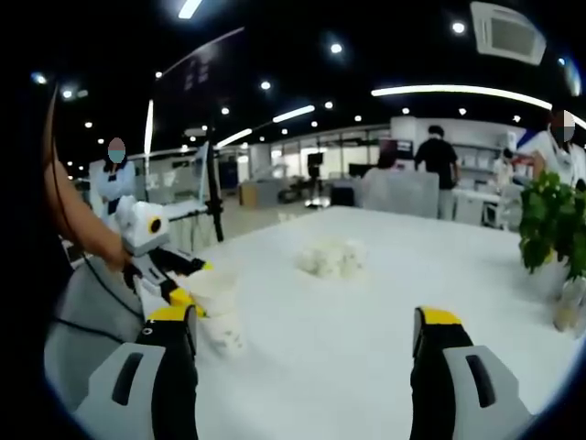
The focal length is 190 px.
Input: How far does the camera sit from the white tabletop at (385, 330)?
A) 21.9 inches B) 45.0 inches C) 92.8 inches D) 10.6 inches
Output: D
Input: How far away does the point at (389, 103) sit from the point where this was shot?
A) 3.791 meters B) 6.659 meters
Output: A
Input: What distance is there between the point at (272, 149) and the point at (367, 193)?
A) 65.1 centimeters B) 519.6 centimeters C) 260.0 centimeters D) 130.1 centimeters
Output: B
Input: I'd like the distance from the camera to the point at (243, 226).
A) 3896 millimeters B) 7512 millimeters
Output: A
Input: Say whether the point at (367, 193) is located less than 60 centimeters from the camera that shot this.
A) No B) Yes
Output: A
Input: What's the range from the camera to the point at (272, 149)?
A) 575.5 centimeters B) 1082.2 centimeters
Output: A
